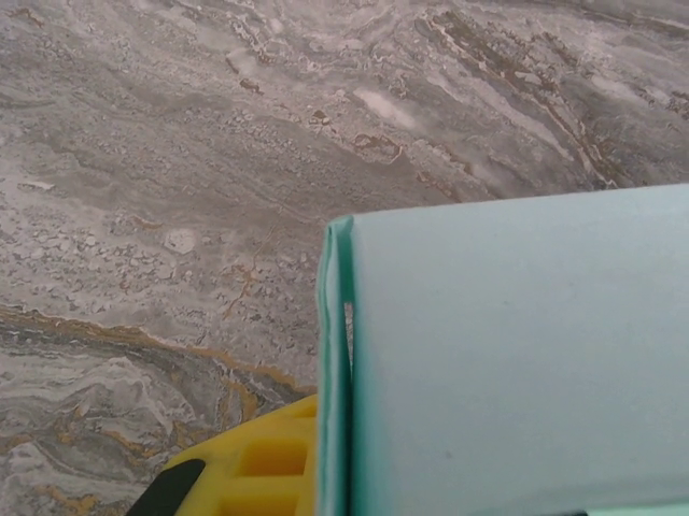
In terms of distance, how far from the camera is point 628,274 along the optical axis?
0.234ft

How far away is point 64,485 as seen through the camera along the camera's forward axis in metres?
0.115

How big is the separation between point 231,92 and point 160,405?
13.3 cm

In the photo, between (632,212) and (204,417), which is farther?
(204,417)

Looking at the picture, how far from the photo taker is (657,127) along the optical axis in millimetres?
248

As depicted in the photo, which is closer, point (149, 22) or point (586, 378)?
point (586, 378)

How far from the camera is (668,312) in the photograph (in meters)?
0.066

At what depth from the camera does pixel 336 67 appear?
0.208 meters

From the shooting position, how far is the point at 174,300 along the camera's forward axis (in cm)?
14.3

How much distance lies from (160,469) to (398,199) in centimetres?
13.0

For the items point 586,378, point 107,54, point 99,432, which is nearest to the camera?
point 586,378

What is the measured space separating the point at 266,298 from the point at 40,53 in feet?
0.465

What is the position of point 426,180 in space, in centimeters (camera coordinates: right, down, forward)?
(3.5, -3.5, 19.0)

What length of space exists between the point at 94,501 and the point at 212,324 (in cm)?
5.8

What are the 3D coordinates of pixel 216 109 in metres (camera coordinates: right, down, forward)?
(-0.057, -0.065, 0.181)

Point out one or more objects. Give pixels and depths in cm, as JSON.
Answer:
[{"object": "box panel", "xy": [517, 356], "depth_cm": 6.4}]

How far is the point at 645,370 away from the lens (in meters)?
0.061

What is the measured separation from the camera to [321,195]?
0.572 ft
